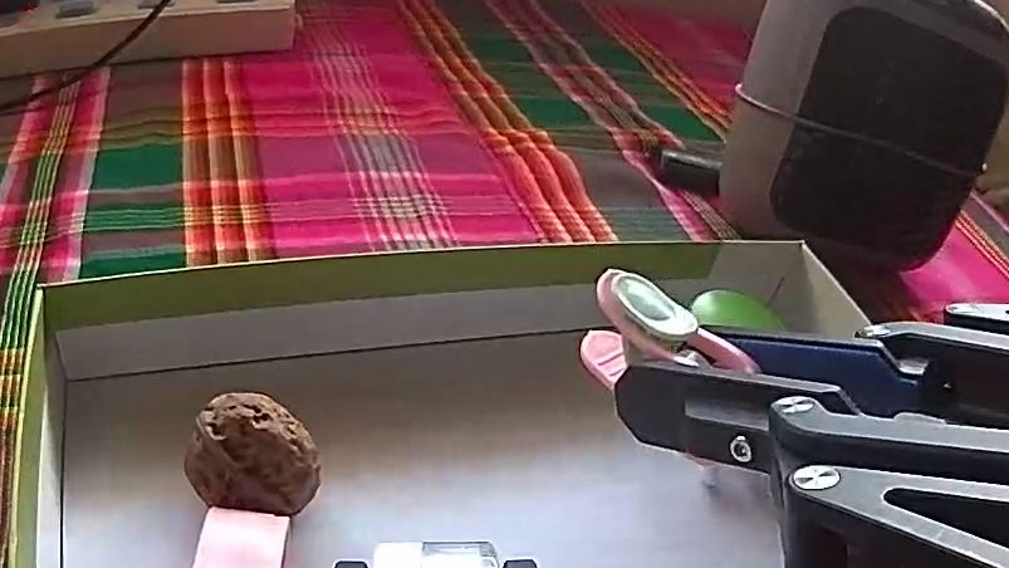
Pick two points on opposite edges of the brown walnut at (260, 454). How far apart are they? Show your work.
True size ≈ 3.1 cm
Endpoints: (185, 443), (321, 463)
Size in pixels = √((321 - 185)² + (463 - 443)²) = 137 px
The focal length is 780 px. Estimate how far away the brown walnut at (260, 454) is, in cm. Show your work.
Distance from the camera = focal length × true size / size in pixels = 780 × 3.1 / 137 = 17.6 cm
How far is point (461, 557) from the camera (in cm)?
11.3
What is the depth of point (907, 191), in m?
0.27
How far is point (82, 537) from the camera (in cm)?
17.1
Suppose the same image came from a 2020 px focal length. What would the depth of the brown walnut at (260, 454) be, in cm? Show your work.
Distance from the camera = focal length × true size / size in pixels = 2020 × 3.1 / 137 = 45.7 cm
